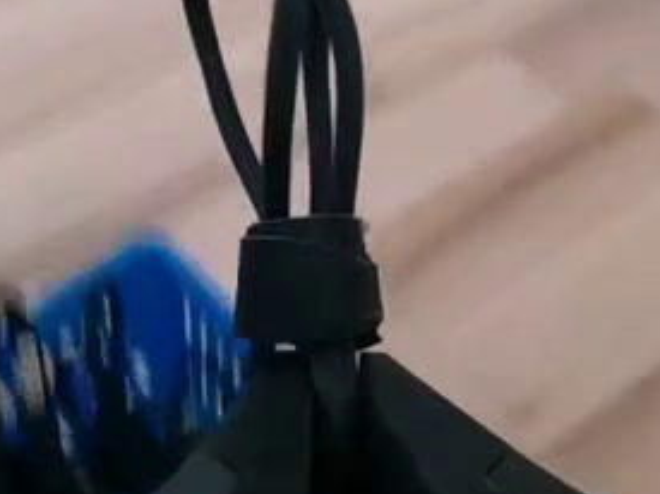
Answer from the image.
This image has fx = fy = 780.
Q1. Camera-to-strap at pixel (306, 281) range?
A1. Maybe 9.8 centimetres.

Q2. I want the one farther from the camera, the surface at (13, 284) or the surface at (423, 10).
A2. I think the surface at (423, 10).

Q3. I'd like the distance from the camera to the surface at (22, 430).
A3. 17.4 centimetres or so.

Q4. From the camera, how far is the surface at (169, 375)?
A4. It's about 20.2 centimetres away.

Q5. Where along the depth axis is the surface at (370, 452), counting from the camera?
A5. Approximately 8.8 centimetres.

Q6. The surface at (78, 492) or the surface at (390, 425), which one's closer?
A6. The surface at (390, 425) is nearer.

